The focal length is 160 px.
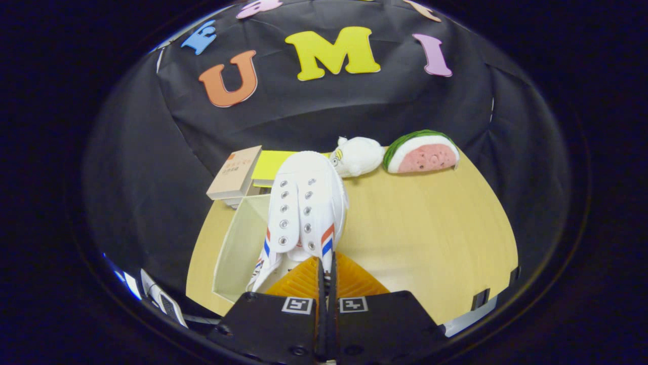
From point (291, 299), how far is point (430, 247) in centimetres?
40.7

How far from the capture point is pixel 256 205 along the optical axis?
0.363 metres

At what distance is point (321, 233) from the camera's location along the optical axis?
0.438 ft

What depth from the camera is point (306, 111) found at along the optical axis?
2.066ft

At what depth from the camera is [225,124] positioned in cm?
62.2

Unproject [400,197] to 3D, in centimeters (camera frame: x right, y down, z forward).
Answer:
(21.9, 3.8, 46.8)

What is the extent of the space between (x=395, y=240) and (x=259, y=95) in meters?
0.784

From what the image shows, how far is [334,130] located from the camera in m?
0.706

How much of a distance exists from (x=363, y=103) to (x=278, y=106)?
1.207 ft

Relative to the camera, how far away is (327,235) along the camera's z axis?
13.3cm

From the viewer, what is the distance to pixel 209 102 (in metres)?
0.509

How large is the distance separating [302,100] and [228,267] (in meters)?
0.700

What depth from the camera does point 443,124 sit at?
0.647m

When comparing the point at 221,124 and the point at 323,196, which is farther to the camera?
the point at 221,124

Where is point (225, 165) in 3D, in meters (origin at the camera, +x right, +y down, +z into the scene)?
(-0.430, -0.102, 0.571)

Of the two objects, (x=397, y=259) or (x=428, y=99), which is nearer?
(x=397, y=259)

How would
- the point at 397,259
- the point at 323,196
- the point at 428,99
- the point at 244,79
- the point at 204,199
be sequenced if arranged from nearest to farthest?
1. the point at 323,196
2. the point at 397,259
3. the point at 244,79
4. the point at 428,99
5. the point at 204,199

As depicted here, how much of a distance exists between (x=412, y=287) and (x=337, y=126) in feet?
2.406

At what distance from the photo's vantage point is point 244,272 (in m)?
0.284

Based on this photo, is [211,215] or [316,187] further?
[211,215]

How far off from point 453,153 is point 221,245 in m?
0.887

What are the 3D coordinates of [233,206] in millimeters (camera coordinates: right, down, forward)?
(-339, 79, 506)

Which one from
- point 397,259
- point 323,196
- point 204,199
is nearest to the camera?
point 323,196
